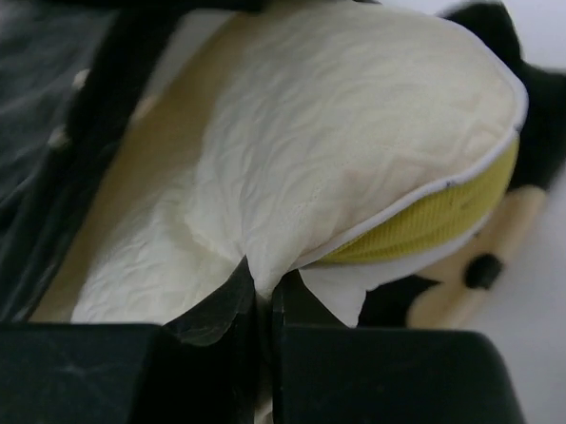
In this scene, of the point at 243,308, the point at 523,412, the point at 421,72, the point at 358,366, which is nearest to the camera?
the point at 358,366

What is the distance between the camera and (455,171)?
0.389 ft

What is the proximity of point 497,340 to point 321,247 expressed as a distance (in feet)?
0.558

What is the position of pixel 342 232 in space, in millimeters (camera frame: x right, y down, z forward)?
(18, 6, 114)

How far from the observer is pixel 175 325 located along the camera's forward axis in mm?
77

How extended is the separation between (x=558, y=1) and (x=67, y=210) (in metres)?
0.340

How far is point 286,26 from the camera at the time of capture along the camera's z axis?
154 mm

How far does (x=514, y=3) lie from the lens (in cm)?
27.5

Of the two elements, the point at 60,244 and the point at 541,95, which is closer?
the point at 60,244

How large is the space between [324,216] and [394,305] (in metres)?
0.154

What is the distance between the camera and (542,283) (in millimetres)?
218

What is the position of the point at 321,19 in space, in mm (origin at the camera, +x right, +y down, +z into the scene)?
(15, -78, 150)

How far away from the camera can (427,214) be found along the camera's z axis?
12.9 centimetres

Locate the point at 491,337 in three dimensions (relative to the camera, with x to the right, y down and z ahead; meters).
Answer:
(0.125, 0.075, 0.221)

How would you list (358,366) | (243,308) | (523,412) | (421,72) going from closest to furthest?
(358,366), (243,308), (421,72), (523,412)

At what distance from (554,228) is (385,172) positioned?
17.3 centimetres

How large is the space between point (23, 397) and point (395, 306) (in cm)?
23.4

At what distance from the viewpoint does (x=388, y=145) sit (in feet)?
0.384

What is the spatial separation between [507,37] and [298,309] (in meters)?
0.235

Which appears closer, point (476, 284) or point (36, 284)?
point (36, 284)

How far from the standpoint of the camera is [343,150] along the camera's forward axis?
0.387 ft

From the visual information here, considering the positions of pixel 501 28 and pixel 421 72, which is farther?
pixel 501 28

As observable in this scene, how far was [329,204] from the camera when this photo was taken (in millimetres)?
111
